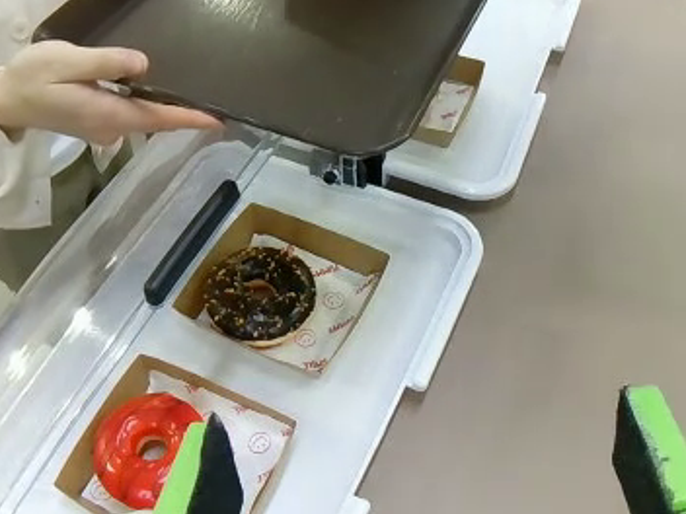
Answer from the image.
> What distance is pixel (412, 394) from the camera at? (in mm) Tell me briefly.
The camera is separated from pixel (412, 394) by 560 millimeters.
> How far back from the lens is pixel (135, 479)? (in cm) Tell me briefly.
Pixel (135, 479) has a depth from the camera of 47.7 centimeters.
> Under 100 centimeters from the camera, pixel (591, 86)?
yes
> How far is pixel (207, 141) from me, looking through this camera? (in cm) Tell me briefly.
Pixel (207, 141) lies at roughly 70.9 centimeters from the camera.
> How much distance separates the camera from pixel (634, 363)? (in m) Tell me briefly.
The camera is separated from pixel (634, 363) by 0.573 meters.
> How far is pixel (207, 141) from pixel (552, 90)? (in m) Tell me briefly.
Between pixel (207, 141) and pixel (552, 90), the distance is 0.401 meters.
